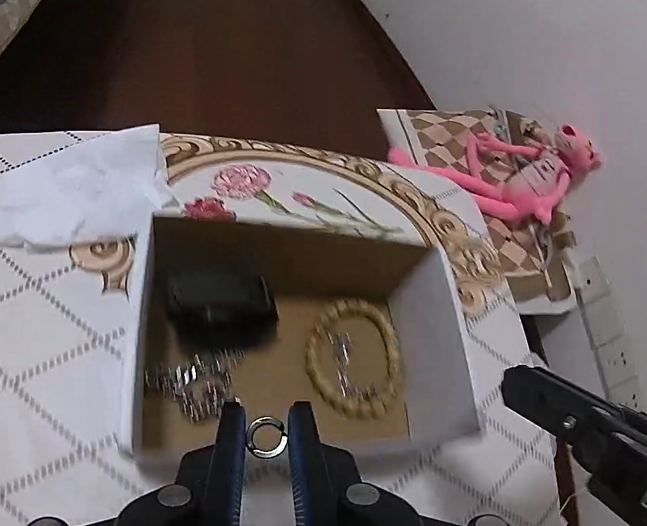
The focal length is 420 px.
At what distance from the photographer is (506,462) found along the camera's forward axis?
27.8cm

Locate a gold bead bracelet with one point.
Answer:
[352, 358]

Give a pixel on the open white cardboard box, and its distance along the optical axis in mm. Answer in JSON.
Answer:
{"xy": [455, 345], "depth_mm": 234}

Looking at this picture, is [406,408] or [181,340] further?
[406,408]

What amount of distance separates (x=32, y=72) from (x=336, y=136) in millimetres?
920

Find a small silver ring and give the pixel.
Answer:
(265,437)

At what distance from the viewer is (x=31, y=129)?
0.81 meters

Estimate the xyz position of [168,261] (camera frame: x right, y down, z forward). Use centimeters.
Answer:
(-9.0, -0.2, 23.4)

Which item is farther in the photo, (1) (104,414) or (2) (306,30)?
(2) (306,30)

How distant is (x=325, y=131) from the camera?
1.15 meters

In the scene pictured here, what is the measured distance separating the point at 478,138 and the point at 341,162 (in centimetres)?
64.3

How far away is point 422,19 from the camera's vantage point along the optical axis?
1.31 meters

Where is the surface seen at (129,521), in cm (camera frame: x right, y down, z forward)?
(-3.3, 4.5, 5.7)

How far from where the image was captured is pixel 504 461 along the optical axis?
278 mm

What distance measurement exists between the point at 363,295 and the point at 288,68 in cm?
119.2

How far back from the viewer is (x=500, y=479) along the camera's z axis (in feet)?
0.88

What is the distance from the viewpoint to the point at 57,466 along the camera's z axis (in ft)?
0.57

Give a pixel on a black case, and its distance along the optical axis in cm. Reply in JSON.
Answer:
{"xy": [220, 301], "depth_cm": 20.8}

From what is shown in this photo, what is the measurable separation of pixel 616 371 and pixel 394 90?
115.9 centimetres

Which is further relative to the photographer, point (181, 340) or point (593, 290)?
point (593, 290)

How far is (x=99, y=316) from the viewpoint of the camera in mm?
231
